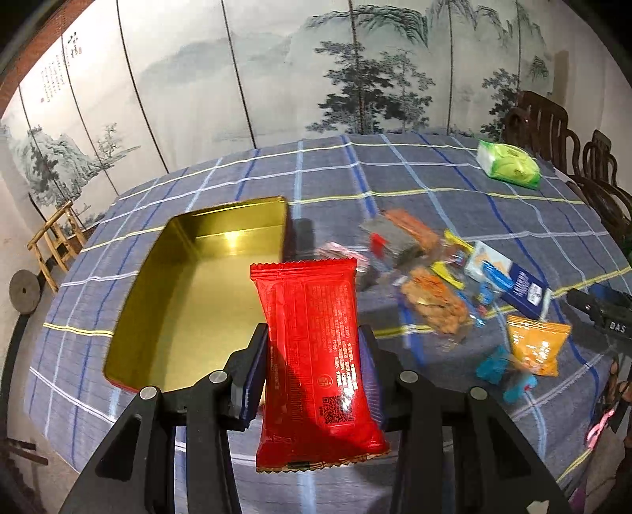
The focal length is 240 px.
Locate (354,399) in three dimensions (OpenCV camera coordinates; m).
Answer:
(0.017, 0.055, 0.091)

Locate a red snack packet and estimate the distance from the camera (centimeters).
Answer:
(316, 356), 10.1 centimeters

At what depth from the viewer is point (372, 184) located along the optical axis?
368 mm

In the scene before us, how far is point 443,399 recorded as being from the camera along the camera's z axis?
0.065 m

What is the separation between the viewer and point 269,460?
7.4 cm

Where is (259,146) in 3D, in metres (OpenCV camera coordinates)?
(-0.256, -0.569, 1.012)

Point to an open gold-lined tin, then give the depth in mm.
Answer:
(198, 285), 271 mm

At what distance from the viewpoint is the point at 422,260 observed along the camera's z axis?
23.8 centimetres

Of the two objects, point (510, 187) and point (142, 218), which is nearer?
point (510, 187)

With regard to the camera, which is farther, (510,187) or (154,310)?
(510,187)

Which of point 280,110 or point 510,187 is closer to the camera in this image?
point 510,187

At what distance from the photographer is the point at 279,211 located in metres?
0.300

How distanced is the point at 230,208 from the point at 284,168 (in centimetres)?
19.7

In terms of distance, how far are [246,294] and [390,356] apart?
198mm

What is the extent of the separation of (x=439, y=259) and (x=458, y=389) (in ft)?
0.441

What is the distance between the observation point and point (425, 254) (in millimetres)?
244

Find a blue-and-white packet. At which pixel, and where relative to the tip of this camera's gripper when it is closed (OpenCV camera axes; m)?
[518, 286], offset (0.220, -0.015, 0.064)

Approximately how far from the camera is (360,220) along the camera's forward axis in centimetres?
31.1

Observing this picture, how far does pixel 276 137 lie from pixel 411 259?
3.237ft

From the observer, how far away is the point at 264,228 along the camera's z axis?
0.320 m

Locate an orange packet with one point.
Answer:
(537, 348)

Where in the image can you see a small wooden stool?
(55, 241)

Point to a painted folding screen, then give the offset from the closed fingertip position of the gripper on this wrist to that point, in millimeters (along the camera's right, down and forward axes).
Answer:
(277, 79), offset (-155, -816, 643)
